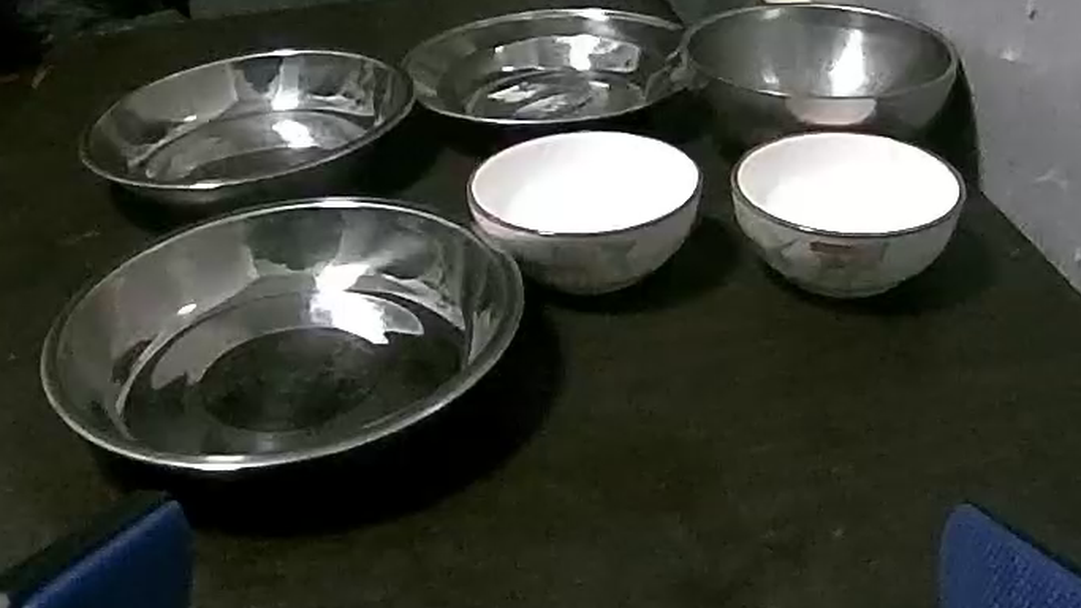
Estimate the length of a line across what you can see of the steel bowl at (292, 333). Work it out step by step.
True size ~ 16.2 cm
Edge pixels: (41, 373), (523, 297)
Apparent size = sqrt((523 - 41)**2 + (373 - 297)**2) = 488 px
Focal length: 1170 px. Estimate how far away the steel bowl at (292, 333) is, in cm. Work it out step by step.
Distance = focal length * true size / apparent size = 1170 * 16.2 / 488 = 38.8 cm
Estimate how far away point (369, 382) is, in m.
0.39
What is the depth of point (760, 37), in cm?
55.9
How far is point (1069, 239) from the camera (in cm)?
43.4
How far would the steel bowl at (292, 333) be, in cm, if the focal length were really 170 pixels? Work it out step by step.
Distance = focal length * true size / apparent size = 170 * 16.2 / 488 = 5.6 cm
